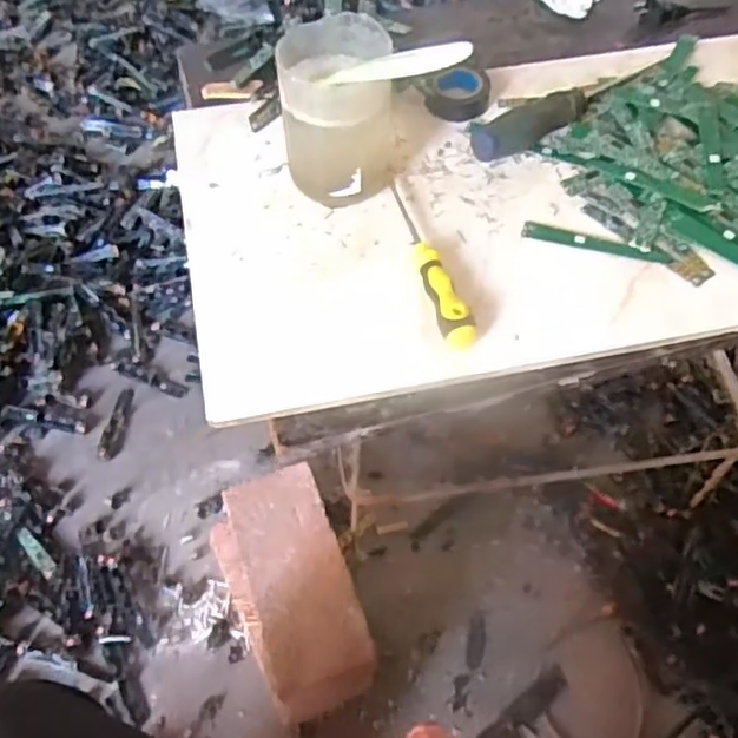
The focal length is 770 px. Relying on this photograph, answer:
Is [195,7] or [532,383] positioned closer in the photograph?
[532,383]

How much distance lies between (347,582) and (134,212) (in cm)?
63.5

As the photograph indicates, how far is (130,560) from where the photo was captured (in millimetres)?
845

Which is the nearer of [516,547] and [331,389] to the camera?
[331,389]

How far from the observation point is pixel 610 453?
930 mm

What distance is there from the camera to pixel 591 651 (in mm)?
814

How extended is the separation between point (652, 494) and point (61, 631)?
26.16 inches

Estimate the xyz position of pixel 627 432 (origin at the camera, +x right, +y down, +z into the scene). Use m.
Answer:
(0.315, 0.077, 0.933)

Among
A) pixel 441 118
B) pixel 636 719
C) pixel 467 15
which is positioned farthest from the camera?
pixel 636 719

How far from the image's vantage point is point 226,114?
597 mm

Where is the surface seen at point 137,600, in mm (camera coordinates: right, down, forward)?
(-249, 249, 822)

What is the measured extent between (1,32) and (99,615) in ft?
3.371

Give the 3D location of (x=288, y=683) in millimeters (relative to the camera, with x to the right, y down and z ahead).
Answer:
(-74, 287, 700)

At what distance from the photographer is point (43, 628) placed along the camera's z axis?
79.8 centimetres

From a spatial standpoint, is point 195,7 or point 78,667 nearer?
point 78,667

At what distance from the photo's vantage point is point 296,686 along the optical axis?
0.701 m

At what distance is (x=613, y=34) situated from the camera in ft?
2.205

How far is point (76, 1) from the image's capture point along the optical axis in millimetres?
1364

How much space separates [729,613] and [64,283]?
2.888ft

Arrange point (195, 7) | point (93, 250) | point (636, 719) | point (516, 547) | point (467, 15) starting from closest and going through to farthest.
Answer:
point (467, 15) < point (636, 719) < point (516, 547) < point (93, 250) < point (195, 7)

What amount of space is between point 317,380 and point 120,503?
511mm

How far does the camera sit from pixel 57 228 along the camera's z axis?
1.065m

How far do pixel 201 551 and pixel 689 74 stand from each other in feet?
2.207
